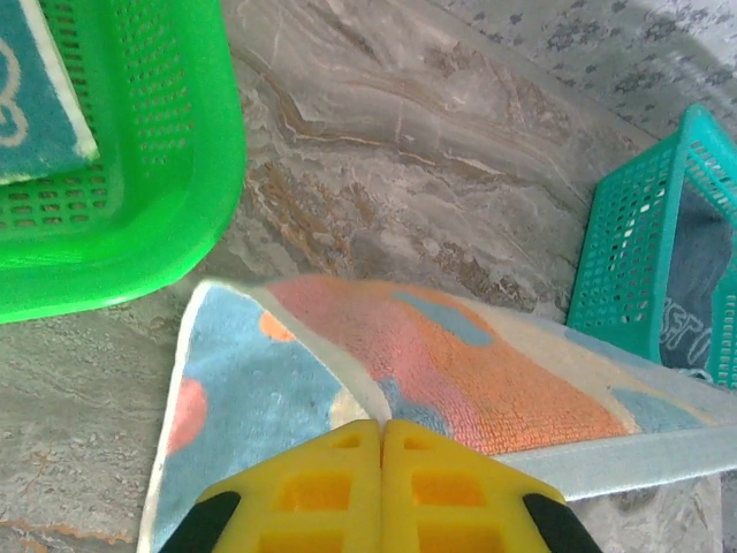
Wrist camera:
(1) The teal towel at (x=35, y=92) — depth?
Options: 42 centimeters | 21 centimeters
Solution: 21 centimeters
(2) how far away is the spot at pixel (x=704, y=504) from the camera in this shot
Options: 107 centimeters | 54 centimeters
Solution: 54 centimeters
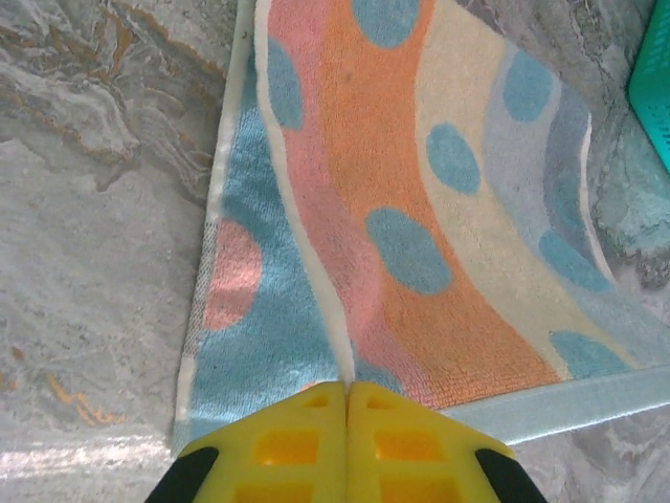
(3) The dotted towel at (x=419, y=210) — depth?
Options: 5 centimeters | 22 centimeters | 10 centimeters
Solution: 22 centimeters
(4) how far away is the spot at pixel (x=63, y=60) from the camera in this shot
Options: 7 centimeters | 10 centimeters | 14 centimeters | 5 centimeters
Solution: 14 centimeters
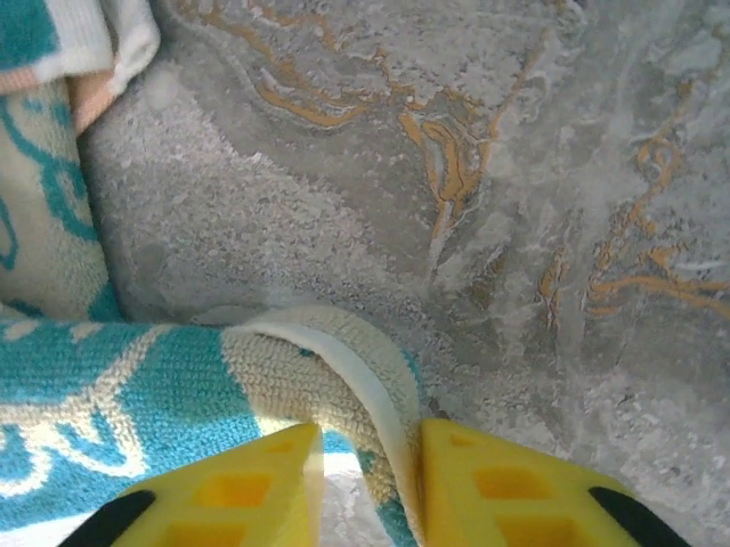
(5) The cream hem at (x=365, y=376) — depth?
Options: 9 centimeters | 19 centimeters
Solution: 9 centimeters
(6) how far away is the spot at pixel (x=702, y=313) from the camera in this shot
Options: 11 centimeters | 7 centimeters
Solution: 11 centimeters
